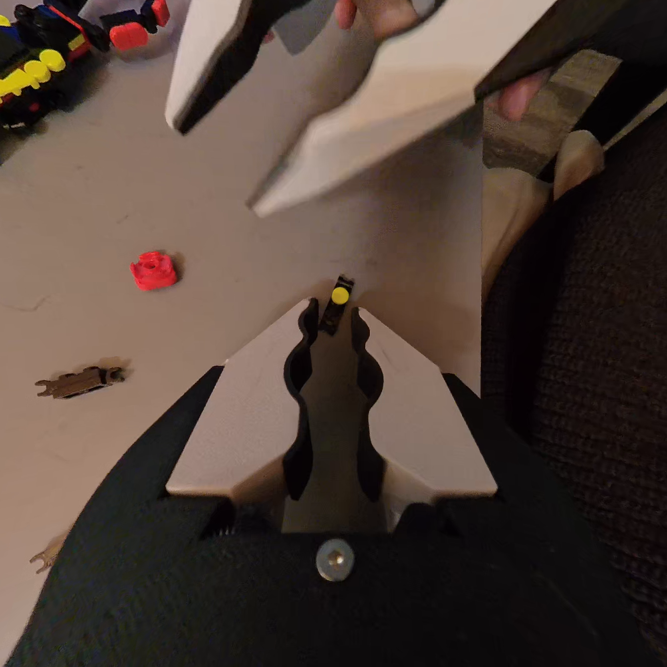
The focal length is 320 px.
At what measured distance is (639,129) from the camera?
18.8cm

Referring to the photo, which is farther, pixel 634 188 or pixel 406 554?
pixel 634 188

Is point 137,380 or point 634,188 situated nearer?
point 137,380

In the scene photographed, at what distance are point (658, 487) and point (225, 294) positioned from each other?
179 mm

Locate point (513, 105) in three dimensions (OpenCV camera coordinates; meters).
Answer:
(0.067, -0.085, 0.120)

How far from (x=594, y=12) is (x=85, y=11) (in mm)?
224

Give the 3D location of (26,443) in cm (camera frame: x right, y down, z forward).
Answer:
(-11.4, 4.1, 12.1)

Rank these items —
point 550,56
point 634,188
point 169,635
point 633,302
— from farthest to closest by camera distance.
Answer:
point 634,188, point 633,302, point 550,56, point 169,635

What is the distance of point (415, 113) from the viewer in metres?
0.081

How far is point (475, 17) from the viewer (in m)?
0.076

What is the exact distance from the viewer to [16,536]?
114mm

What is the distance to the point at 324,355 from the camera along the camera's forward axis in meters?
0.149

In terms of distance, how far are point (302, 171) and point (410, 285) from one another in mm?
96

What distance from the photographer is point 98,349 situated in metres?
0.133

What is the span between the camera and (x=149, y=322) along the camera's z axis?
0.139 m

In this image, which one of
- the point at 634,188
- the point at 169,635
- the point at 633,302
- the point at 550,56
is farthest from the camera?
the point at 634,188

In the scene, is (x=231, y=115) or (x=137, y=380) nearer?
(x=137, y=380)

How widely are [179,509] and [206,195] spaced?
0.142 m

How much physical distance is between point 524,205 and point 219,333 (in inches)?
9.70

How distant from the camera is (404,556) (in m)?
0.050

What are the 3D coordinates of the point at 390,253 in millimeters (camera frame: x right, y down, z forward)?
(30, -42, 168)

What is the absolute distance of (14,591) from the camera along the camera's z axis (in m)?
0.111

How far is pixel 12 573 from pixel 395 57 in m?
0.196
